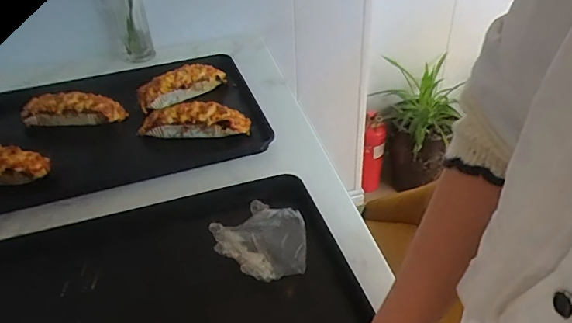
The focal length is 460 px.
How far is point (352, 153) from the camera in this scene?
5.342 ft

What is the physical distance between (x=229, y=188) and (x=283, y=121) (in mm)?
529

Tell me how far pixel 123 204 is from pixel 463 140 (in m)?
0.525

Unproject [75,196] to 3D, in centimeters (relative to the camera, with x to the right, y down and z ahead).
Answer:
(-35.3, 5.9, 76.3)

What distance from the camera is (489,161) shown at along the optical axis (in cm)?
32.3

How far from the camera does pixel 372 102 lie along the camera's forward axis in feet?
5.573

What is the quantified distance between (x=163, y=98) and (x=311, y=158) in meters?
0.374

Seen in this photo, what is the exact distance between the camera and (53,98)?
0.907m

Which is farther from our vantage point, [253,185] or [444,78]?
[444,78]

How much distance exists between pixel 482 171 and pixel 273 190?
0.421m

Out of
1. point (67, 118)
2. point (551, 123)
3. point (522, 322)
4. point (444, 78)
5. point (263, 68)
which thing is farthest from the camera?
point (444, 78)

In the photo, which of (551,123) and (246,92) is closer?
(551,123)

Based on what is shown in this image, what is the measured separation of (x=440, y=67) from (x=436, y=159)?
0.339 metres

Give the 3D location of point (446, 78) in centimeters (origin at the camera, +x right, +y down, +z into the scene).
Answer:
(57.9, -30.1, 164.7)

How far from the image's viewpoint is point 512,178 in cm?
22.3

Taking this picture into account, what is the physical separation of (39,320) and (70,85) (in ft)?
1.902

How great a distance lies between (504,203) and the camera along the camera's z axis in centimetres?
23.0

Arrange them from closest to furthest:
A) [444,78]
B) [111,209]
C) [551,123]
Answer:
[551,123] → [111,209] → [444,78]

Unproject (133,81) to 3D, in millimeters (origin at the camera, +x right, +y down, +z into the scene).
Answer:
(-350, -185, 1048)

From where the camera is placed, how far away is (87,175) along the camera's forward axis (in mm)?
801

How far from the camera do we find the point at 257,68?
106.2cm

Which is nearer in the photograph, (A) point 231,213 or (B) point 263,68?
(A) point 231,213

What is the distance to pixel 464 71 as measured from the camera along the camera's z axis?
166.2 cm
